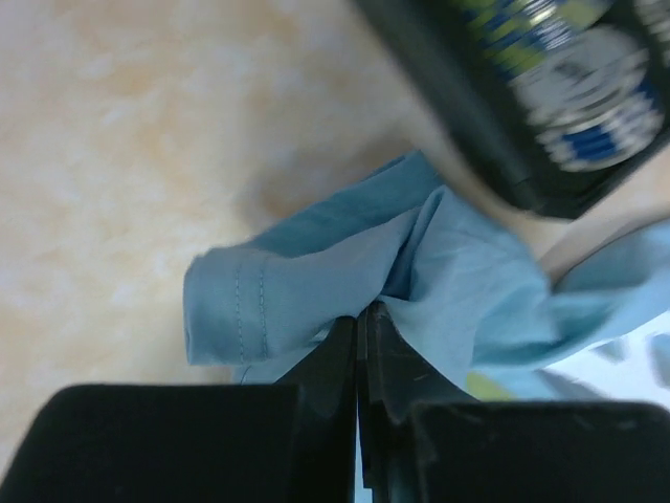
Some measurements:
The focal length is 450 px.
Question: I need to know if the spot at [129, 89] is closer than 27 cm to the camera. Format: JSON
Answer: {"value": true}

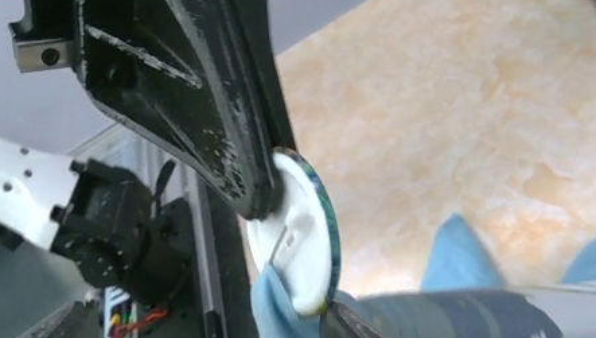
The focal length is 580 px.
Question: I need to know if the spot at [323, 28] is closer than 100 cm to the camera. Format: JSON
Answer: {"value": true}

